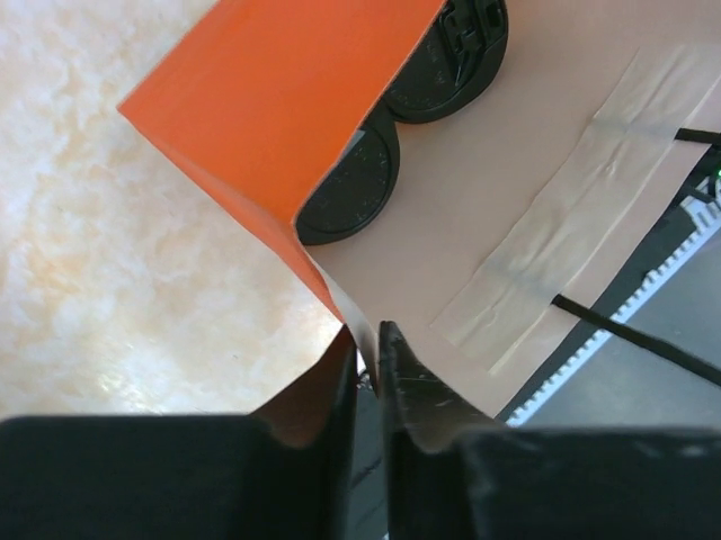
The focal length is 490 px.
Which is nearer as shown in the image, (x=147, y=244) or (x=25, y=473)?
(x=25, y=473)

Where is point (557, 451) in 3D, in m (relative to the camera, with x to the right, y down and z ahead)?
(0.013, 0.012, 0.032)

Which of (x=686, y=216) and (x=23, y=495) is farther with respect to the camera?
(x=686, y=216)

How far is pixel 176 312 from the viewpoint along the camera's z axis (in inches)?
14.66

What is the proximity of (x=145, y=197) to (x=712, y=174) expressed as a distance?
485mm

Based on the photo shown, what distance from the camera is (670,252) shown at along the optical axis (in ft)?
1.419

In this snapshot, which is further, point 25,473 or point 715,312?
point 715,312

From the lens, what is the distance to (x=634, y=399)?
0.438 m

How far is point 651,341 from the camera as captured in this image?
1.420 ft

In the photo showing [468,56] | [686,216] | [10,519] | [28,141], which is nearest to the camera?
[10,519]

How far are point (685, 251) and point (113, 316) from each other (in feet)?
1.607

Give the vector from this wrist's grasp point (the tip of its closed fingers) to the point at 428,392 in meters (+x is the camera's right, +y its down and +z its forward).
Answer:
(0.010, 0.003, -0.059)

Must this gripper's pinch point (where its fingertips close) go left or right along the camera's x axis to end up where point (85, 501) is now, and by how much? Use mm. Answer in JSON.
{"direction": "left", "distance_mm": 20}

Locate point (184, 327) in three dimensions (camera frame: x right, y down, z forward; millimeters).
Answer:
(-135, 44, 374)

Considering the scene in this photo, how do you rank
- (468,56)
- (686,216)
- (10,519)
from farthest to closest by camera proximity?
(686,216)
(468,56)
(10,519)

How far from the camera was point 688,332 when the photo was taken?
44.3cm

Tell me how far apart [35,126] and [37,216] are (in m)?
0.064

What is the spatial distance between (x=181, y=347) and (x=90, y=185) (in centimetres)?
13.7

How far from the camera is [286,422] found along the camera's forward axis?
7.3 cm

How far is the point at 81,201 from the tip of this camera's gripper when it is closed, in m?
0.300

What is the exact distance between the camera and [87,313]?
0.362 metres

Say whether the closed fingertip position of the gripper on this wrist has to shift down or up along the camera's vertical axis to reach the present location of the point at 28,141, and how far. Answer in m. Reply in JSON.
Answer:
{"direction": "up", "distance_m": 0.112}

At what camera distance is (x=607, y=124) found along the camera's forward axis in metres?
0.215

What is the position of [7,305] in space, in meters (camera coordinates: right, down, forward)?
(-0.255, 0.026, 0.352)

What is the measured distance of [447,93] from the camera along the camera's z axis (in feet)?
0.837

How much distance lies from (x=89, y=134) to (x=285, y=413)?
353 millimetres

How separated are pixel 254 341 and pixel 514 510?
0.368 metres
